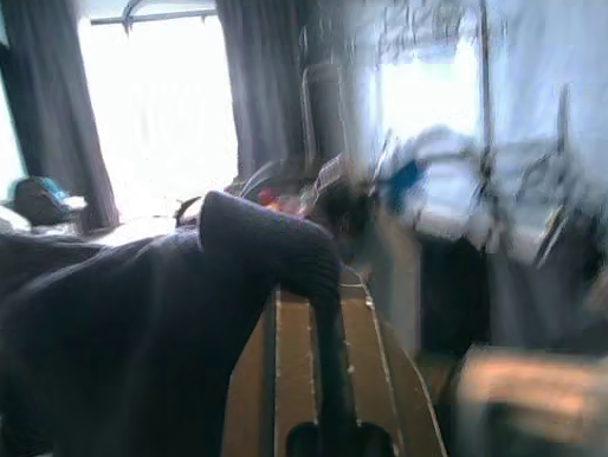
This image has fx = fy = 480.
- closest to lens, the spot at pixel (217, 243) or the spot at pixel (94, 302): spot at pixel (217, 243)
- the spot at pixel (170, 266) distance to camera (metres): 0.113
- nearer item, the spot at pixel (66, 264) vs the spot at pixel (105, 302): spot at pixel (105, 302)
- the spot at pixel (59, 315) depth estimate (metres): 0.122
- the spot at pixel (5, 252) z-depth (metres): 0.151
